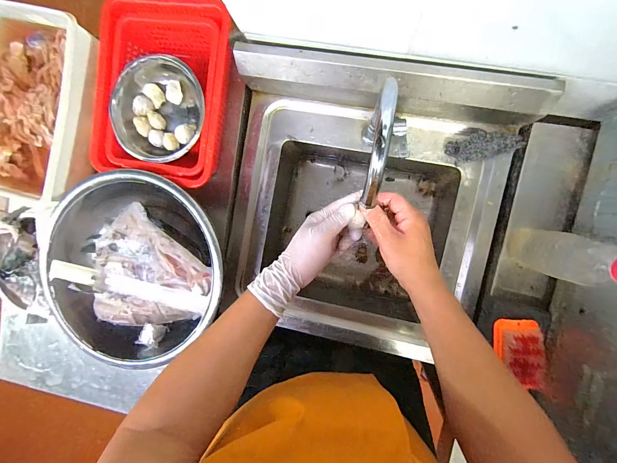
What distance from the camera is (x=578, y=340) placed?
1.479 feet

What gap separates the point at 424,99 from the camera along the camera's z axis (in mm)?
518

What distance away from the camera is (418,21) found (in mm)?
401

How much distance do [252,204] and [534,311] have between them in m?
0.557

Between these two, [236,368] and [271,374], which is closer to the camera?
[236,368]

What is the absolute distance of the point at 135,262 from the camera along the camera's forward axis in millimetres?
591

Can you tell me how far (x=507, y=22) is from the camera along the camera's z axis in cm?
37.0

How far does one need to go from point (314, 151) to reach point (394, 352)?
48.9 centimetres

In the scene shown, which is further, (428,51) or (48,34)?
(48,34)

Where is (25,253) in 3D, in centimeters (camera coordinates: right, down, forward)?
(-56.1, 4.4, 60.7)

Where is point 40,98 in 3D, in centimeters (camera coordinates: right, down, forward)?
(-52.3, -26.0, 59.8)

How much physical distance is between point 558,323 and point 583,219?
6.73 inches

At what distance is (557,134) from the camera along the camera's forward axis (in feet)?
1.735

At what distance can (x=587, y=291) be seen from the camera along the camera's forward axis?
0.455 metres

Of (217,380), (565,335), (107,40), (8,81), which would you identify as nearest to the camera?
(217,380)

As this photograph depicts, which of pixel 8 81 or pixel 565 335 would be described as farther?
pixel 8 81

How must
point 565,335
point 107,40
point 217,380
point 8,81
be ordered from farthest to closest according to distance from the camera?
point 8,81, point 107,40, point 565,335, point 217,380

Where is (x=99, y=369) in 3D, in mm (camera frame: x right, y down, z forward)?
(-471, 309, 689)

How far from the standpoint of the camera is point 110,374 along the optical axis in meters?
0.688

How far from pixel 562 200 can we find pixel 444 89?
290 mm

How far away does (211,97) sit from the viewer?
1.683ft

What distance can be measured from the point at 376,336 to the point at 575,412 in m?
0.306

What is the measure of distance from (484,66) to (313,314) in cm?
52.9
